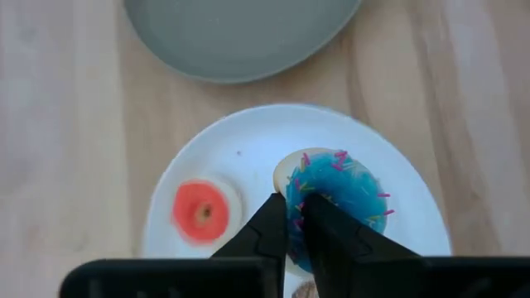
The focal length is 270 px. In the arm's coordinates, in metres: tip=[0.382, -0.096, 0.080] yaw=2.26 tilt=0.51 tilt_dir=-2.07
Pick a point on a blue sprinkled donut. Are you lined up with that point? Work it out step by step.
Blue sprinkled donut: at (339, 194)
Spot straight below the gripper: (306, 192)
Gap right in the picture ≈ 0.019 m
Gap up in the picture ≈ 0.001 m
Picture right, in the arm's axes = (cos(yaw), sin(yaw)) = (cos(2.26), sin(2.26)) = (-0.636, 0.772)
Picture up, in the arm's axes = (-sin(yaw), cos(yaw)) = (-0.772, -0.636)
Move = gap right · picture right + gap up · picture up = 0.019 · (-0.636, 0.772) + 0.001 · (-0.772, -0.636) = (-0.013, 0.014) m
New position = tip + move = (0.382, -0.096) + (-0.013, 0.014) = (0.369, -0.082) m
Distance to move = √((-0.013)² + 0.014²) = 0.019 m
Lined up (within 0.02 m)? 0.019 < 0.02, so yes
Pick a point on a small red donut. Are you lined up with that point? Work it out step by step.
Small red donut: at (200, 210)
Spot straight below the gripper: (306, 192)
Gap right in the picture ≈ -0.072 m
Gap up in the picture ≈ -0.012 m
Picture right, in the arm's axes = (cos(yaw), sin(yaw)) = (cos(2.26), sin(2.26)) = (-0.636, 0.772)
Picture up, in the arm's axes = (-sin(yaw), cos(yaw)) = (-0.772, -0.636)
Move = gap right · picture right + gap up · picture up = -0.072 · (-0.636, 0.772) + (-0.012) · (-0.772, -0.636) = (0.055, -0.048) m
New position = tip + move = (0.382, -0.096) + (0.055, -0.048) = (0.437, -0.144) m
Distance to move = √(0.055² + (-0.048)²) = 0.073 m
Lined up (within 0.02 m)? 0.073 ≥ 0.02, so no
